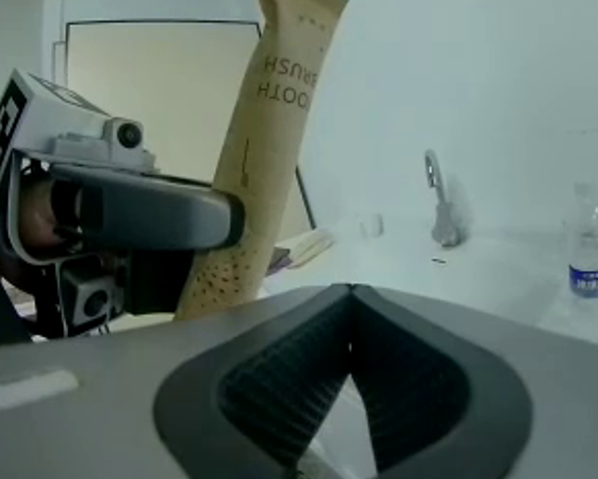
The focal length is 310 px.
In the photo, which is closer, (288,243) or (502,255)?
(502,255)

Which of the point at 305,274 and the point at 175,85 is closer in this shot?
the point at 305,274

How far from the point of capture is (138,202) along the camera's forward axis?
131 millimetres

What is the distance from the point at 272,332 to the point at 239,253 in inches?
2.41

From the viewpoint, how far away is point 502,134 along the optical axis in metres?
0.579

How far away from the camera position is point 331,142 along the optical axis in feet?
3.770

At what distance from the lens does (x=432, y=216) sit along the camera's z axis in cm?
86.2

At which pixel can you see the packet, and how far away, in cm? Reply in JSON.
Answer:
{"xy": [262, 136], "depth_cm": 12.5}

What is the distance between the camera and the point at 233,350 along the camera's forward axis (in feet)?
0.259

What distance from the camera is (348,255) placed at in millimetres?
972

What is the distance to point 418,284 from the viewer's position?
28.48 inches

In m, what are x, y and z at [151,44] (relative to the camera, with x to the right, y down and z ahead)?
(-0.692, -0.792, 1.148)

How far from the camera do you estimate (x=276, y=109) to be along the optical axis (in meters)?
0.120

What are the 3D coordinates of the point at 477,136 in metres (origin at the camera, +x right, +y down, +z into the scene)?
(0.428, -0.227, 0.634)

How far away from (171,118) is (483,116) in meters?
1.184

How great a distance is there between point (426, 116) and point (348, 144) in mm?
372

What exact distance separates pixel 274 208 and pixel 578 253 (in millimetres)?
423

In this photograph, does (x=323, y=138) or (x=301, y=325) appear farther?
(x=323, y=138)
